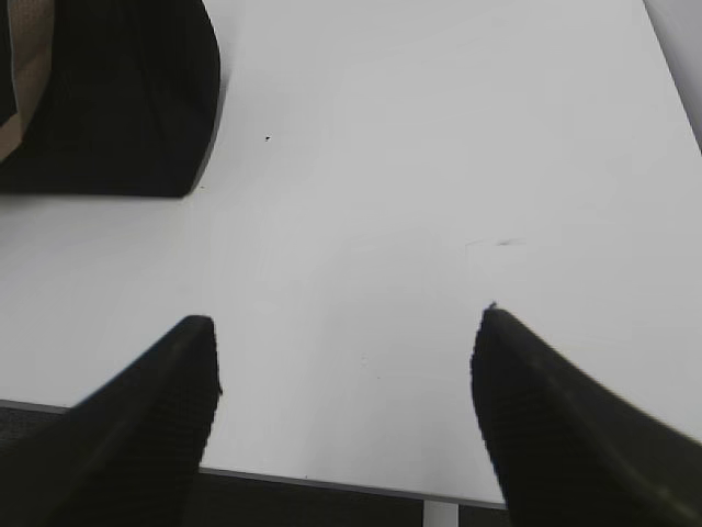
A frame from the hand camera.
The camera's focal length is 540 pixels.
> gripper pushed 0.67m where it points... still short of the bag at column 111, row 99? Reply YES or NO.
NO
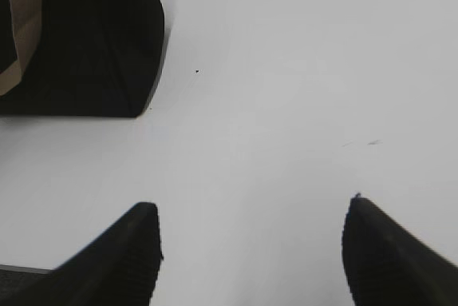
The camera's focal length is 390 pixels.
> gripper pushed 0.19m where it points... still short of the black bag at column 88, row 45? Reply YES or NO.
YES
